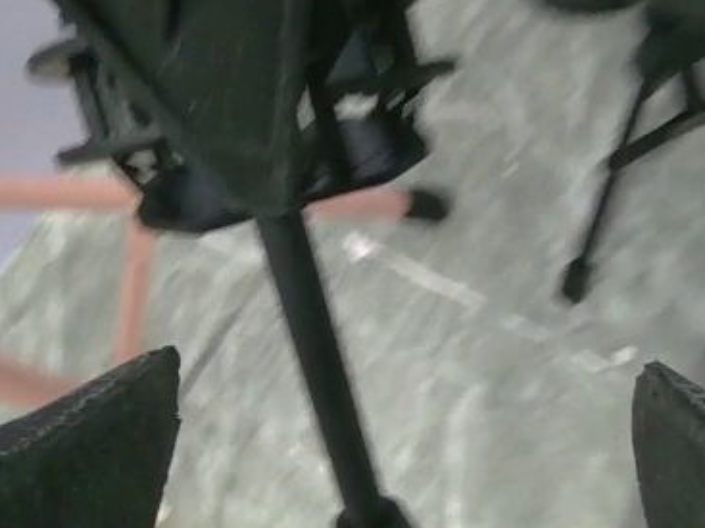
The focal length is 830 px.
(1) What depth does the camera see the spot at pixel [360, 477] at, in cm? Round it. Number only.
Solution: 20
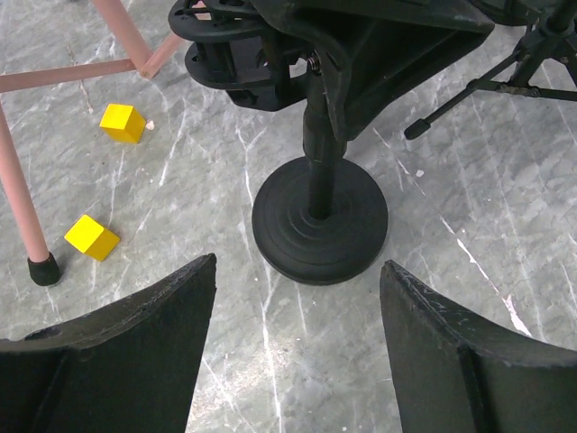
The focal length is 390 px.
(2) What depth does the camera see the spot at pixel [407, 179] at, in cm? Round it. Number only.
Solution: 33
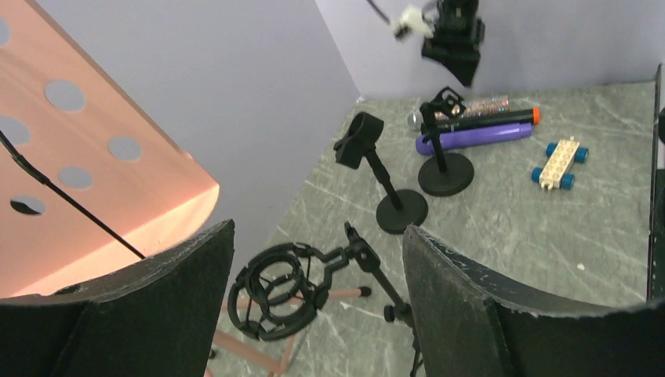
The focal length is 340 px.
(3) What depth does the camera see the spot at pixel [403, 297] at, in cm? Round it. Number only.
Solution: 60
